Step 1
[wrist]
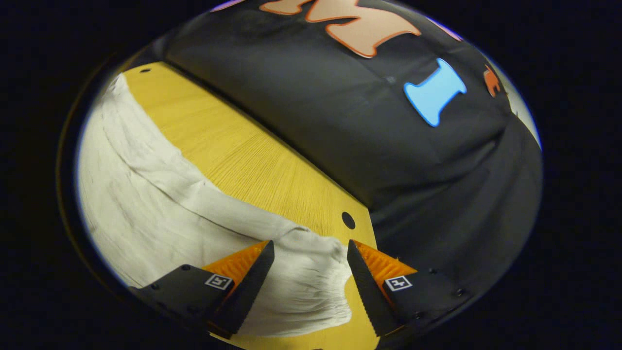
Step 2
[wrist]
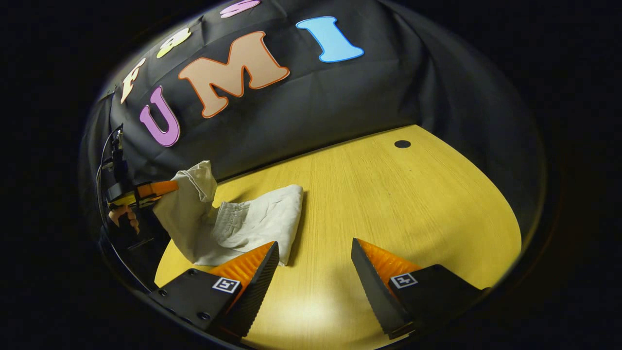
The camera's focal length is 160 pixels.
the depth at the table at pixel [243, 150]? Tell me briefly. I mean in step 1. About 27.8 cm from the camera.
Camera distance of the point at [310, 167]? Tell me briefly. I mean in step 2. The point at [310, 167] sits about 53.3 cm away.
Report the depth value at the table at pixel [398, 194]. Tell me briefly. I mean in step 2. That's 29.8 cm.
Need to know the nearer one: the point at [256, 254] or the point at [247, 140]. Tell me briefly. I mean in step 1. the point at [256, 254]
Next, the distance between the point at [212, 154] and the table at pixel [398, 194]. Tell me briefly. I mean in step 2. About 72.2 cm.
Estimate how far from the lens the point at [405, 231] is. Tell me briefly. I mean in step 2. I'd say 22.6 cm.
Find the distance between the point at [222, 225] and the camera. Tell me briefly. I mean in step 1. That's 15.2 cm.
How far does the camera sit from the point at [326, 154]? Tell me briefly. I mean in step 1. Close to 43.4 cm.
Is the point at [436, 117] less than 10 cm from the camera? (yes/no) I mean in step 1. no
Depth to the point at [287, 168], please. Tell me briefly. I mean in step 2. Looks like 59.0 cm.
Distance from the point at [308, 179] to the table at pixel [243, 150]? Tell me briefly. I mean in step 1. Around 17.5 cm.
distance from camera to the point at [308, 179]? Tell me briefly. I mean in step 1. The camera is 38.3 cm from the point at [308, 179].
